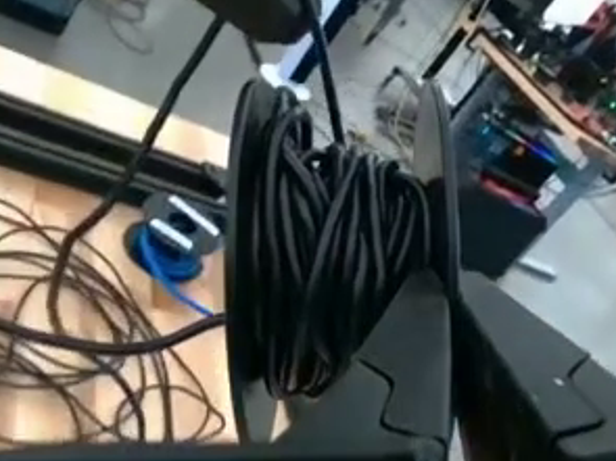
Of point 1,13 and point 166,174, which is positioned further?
point 1,13

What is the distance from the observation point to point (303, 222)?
11.6cm

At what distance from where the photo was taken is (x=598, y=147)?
112.26 inches

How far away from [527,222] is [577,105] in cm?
83.2

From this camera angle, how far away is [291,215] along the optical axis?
0.381 ft

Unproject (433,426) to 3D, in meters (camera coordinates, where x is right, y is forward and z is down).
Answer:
(0.011, 0.060, 0.017)

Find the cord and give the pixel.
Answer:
(324, 245)

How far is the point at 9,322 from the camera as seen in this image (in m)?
0.43

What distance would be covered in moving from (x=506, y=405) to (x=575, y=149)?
10.898 feet

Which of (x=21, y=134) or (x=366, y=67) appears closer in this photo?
(x=21, y=134)

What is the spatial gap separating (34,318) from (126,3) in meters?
2.94

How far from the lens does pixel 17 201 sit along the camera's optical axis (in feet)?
1.69

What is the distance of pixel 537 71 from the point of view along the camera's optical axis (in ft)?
11.09

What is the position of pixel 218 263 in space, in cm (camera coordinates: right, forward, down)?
(-7.5, 59.1, 2.7)

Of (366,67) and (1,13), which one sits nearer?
(1,13)

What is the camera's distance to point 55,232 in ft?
1.68

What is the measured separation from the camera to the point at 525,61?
343.1 cm
